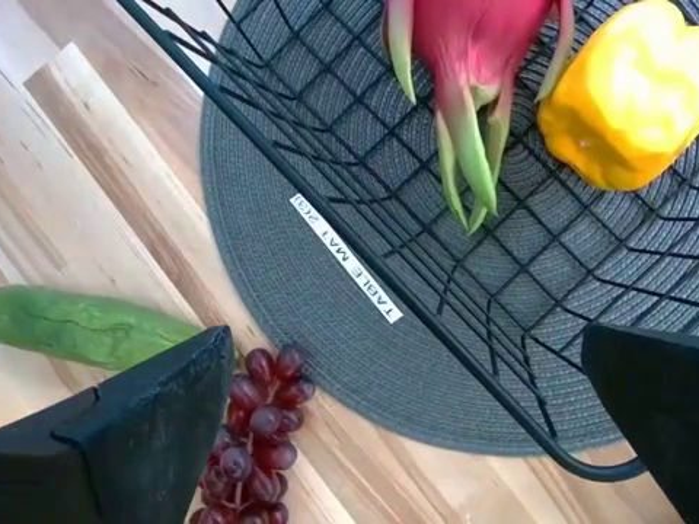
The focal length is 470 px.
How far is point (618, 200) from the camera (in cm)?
27.9
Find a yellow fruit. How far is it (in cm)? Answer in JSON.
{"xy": [635, 95], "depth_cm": 21.2}
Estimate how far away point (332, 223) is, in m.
0.165
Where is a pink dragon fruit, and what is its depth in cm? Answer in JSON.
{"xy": [466, 58], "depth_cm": 22.7}
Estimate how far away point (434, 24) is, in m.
0.224
